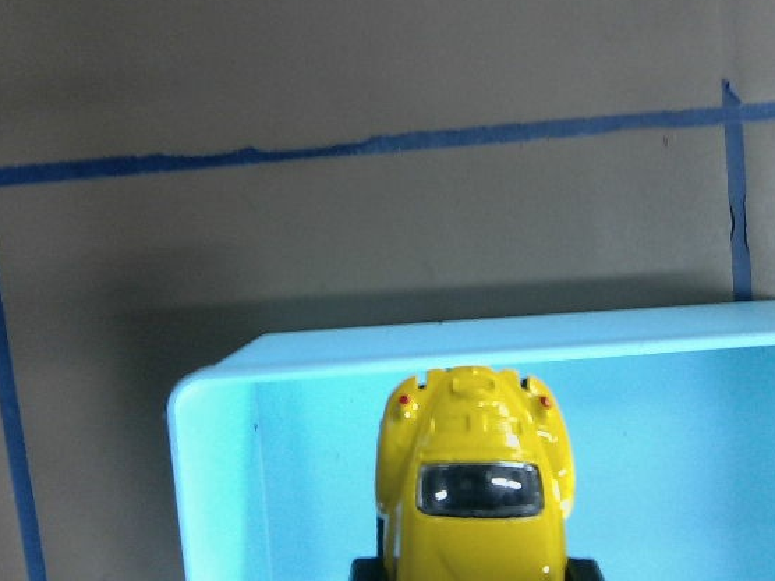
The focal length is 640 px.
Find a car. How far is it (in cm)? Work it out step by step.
Location: (476, 475)
Endpoints: (377, 473), (574, 473)
Span in pixels = 574 - 377 = 197 px
Physical span ≈ 4.7 cm
Depth = focal length * physical span / span in pixels = 640 * 4.7 / 197 = 15.3 cm
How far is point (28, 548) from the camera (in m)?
0.346
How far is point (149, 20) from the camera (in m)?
0.322
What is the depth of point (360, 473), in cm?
34.5
